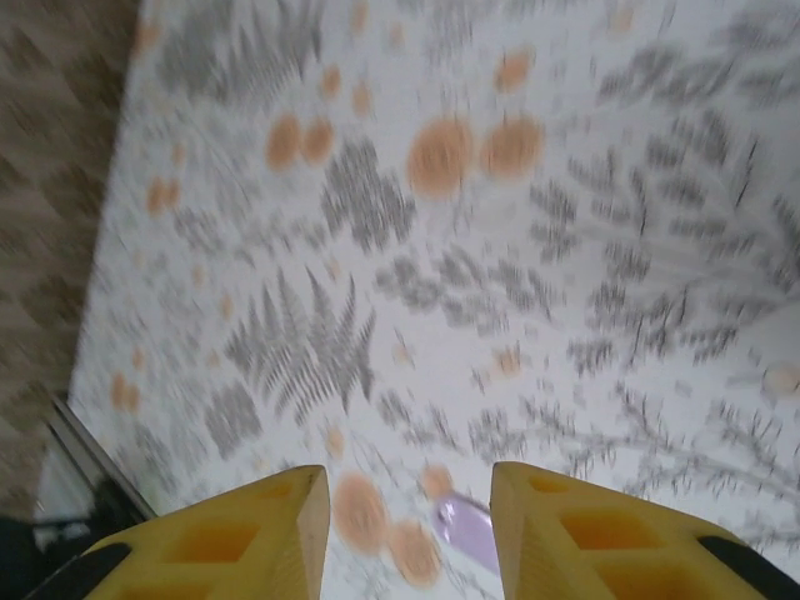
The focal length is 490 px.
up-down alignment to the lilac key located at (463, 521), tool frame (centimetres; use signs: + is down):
11.3
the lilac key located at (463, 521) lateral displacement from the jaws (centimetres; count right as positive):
2.6
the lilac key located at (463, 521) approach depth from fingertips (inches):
3.4
